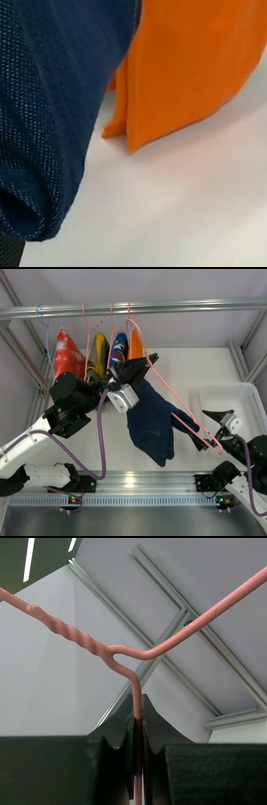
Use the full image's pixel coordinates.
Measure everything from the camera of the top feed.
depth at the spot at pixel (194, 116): 55.0 cm
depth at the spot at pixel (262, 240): 46.5 cm
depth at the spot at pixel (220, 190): 50.9 cm
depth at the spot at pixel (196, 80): 48.8 cm
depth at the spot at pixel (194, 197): 49.7 cm
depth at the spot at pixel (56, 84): 9.3 cm
